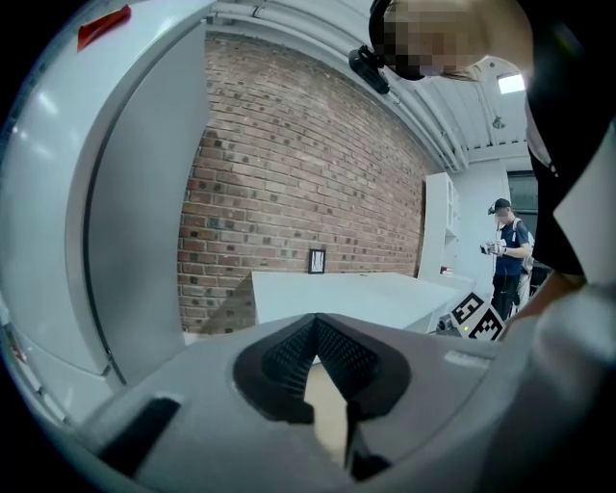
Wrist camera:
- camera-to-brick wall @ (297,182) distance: 80.9 cm
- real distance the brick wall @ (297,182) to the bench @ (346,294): 66.1 cm
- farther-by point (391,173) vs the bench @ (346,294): 57.7 cm
